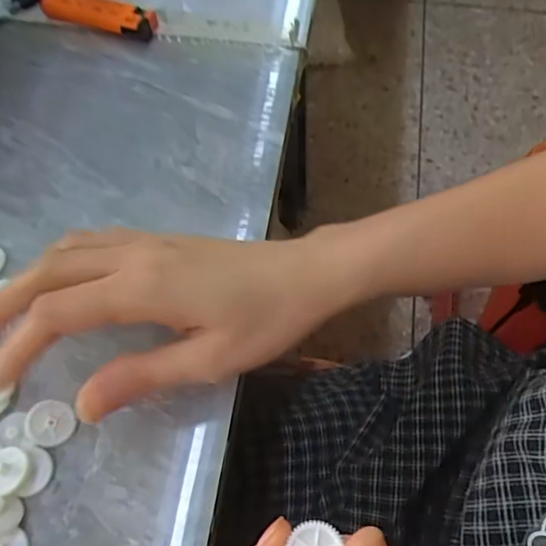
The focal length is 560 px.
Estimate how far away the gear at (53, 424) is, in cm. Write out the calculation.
Endpoints: (24, 423), (77, 423)
Real size ≈ 2.5 cm
Apparent size = 77 - 24 = 53 px
Distance = focal length · real size / apparent size = 560 · 2.5 / 53 = 26.4 cm
